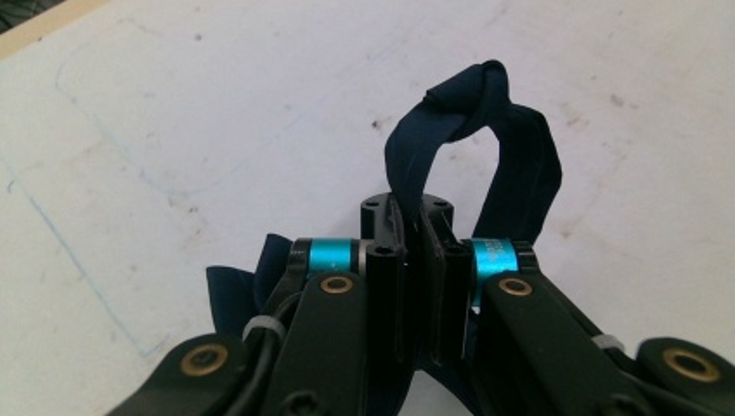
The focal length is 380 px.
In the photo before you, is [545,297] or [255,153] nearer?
[545,297]

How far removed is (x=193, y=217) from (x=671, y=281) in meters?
0.245

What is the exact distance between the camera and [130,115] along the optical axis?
24.4 centimetres

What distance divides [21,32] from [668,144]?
487 millimetres

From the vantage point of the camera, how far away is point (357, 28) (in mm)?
271

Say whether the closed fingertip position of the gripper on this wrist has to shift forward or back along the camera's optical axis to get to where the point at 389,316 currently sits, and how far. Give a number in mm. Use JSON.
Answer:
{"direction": "back", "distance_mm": 30}

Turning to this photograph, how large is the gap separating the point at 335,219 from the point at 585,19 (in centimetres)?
22.8

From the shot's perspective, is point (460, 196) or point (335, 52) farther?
point (335, 52)

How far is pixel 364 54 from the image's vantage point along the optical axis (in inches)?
10.18

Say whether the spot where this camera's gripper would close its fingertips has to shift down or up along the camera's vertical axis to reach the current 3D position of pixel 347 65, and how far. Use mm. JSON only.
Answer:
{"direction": "up", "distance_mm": 105}

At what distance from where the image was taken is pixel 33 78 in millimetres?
265

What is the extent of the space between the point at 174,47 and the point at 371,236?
0.246 metres

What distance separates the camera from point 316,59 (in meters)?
0.259

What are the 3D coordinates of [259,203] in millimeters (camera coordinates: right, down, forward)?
(-60, -3, 209)

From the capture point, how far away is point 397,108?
235 millimetres

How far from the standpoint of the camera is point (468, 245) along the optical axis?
0.085 metres

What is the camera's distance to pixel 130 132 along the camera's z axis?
238mm

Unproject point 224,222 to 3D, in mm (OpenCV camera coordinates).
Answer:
(-78, 8, 205)

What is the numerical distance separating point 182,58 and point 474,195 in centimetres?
22.3

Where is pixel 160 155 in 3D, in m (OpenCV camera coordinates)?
(-0.127, -0.032, 0.229)

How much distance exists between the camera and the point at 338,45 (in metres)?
0.264

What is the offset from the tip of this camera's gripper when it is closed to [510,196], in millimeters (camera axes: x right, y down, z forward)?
(42, -12, 21)

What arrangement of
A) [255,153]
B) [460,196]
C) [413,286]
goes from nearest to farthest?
[413,286] → [460,196] → [255,153]

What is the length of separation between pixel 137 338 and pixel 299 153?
126mm

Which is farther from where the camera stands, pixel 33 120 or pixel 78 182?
pixel 33 120

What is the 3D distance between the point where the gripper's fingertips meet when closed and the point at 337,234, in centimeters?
8.9

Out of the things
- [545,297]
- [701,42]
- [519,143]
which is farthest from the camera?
[701,42]
